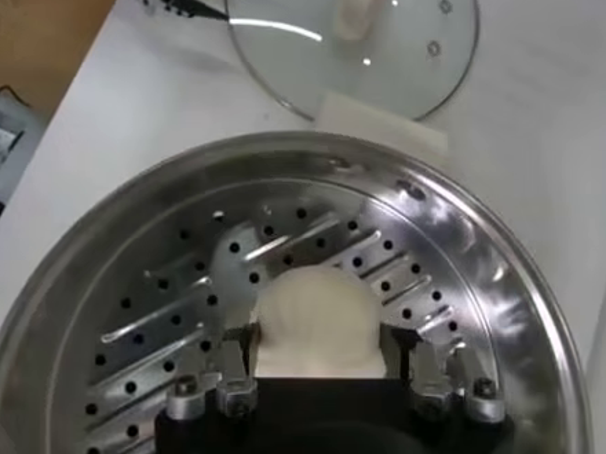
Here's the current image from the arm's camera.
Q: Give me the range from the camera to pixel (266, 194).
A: I'd say 29.6 cm.
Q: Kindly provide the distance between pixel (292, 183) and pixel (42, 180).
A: It comes to 27.0 cm.
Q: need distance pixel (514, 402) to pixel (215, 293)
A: roughly 19.6 cm
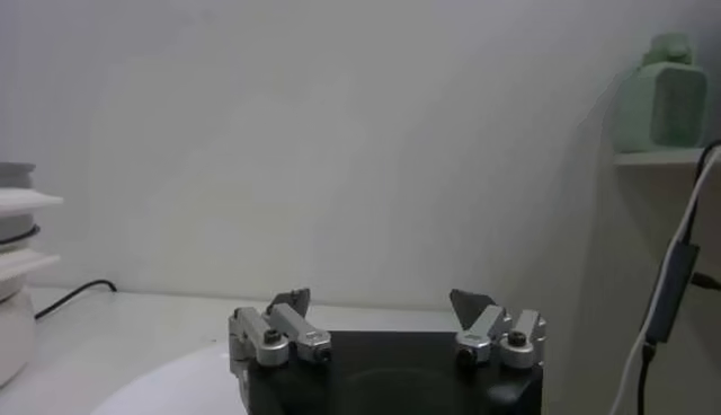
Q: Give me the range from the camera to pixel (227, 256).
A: I'd say 62.7 cm.
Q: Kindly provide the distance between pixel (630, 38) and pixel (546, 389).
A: It comes to 58.2 cm.
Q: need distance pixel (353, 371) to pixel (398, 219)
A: roughly 47.8 cm
